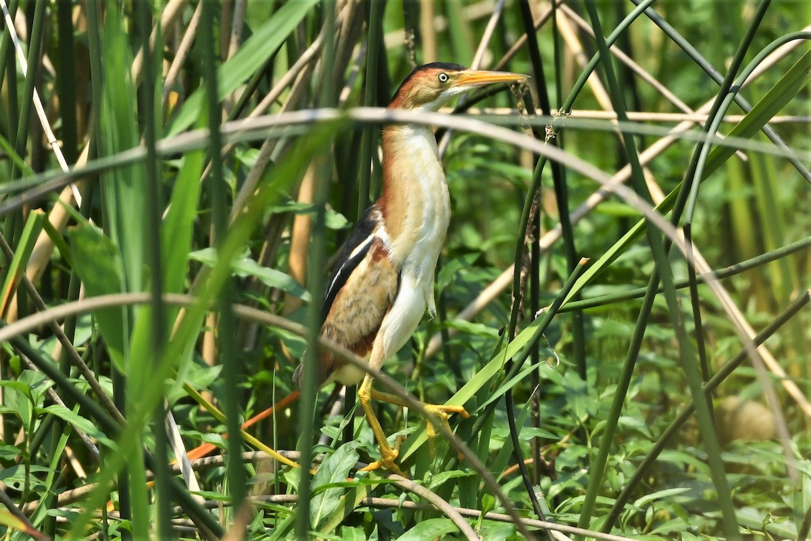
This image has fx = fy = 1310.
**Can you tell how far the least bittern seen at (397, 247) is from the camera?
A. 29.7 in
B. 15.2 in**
A.

